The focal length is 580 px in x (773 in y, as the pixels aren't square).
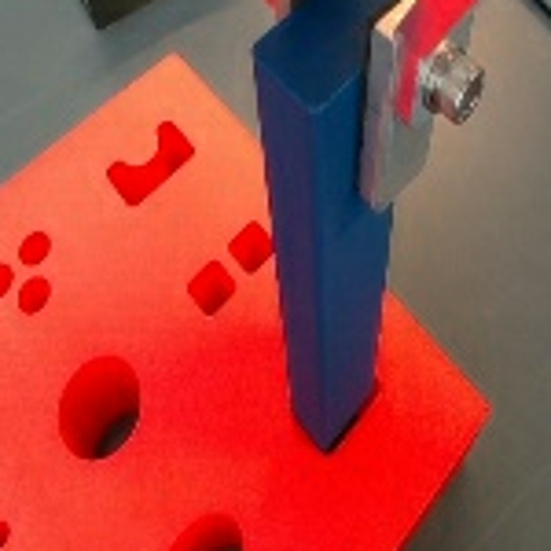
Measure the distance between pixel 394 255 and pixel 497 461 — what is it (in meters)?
0.10

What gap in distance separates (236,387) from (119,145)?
124 mm

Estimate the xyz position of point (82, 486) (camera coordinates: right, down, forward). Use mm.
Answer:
(-77, 64, 239)

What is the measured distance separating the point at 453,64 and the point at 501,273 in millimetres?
243

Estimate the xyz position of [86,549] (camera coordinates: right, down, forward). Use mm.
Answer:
(-73, 79, 229)

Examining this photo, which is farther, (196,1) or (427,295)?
(196,1)

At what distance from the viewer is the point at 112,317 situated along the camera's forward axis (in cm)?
26.9

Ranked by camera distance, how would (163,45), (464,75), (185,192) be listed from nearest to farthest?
(464,75), (185,192), (163,45)

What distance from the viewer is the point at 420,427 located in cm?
24.1

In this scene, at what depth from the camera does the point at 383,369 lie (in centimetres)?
25.2

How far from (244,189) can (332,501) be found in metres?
0.12

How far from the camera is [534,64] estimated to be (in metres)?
0.39

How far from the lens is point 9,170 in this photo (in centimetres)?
37.3

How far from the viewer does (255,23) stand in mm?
418

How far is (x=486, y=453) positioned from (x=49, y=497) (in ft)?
0.66

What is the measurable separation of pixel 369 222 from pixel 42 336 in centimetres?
17.3

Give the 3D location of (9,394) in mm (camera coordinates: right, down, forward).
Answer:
(-115, 39, 256)

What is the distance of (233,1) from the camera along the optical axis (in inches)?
16.85

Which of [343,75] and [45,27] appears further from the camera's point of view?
[45,27]

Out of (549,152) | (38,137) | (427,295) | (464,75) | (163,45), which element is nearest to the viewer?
(464,75)

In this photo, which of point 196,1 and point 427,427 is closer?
point 427,427

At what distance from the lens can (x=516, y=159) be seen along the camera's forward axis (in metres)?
0.36

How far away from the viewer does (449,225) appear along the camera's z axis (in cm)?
34.0
